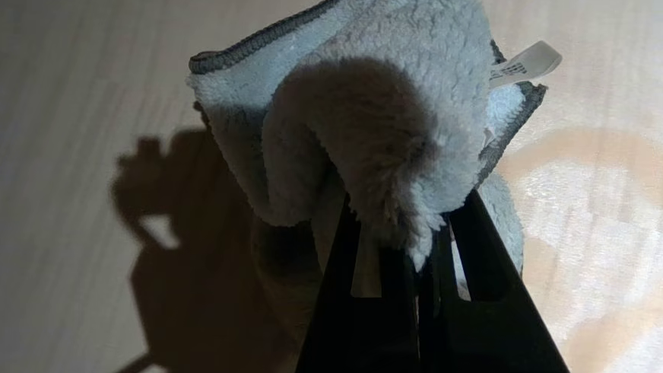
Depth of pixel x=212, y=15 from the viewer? 21.2 cm from the camera.
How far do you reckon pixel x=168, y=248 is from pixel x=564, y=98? approx 18.5 cm
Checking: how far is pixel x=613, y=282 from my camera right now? 21.6 cm.
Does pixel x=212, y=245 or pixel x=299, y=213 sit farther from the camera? Looks like pixel x=212, y=245.
